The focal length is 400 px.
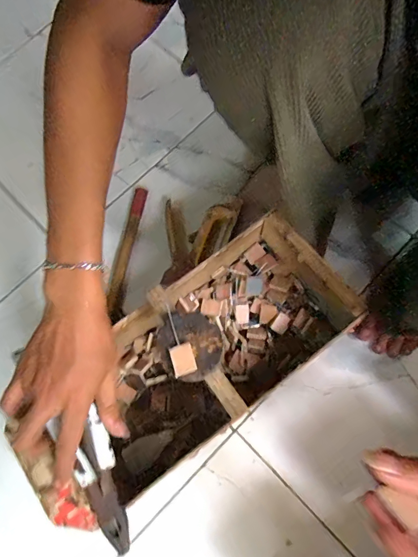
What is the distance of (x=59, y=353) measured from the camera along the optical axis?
1.168ft

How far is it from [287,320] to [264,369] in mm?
68

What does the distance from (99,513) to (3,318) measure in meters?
0.38

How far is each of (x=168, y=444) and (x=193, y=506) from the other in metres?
0.13

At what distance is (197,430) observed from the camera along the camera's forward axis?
484 mm

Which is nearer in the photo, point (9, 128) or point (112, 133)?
point (112, 133)

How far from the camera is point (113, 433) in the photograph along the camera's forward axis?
38.6cm

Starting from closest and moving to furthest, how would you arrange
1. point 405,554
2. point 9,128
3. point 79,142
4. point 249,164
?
point 405,554
point 79,142
point 249,164
point 9,128

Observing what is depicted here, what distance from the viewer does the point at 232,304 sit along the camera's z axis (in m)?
0.50

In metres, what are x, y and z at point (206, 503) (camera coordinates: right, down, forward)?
(-0.003, 0.304, 0.536)

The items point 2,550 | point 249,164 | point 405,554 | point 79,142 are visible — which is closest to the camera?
point 405,554

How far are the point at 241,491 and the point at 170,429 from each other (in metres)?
0.15

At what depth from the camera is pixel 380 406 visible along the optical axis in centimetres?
54.9

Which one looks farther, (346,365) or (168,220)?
(168,220)

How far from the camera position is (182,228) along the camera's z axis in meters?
0.65

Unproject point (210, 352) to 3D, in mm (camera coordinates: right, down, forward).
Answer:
(1, 68, 362)

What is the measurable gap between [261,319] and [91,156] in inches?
10.84

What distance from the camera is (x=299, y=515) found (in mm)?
524

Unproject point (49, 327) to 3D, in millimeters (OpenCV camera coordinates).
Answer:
(-146, 45, 362)

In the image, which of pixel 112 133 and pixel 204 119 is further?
pixel 204 119

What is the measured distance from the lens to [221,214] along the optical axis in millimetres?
631

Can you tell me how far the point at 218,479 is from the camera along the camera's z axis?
54.0 cm

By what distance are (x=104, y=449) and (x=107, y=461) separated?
0.038 feet
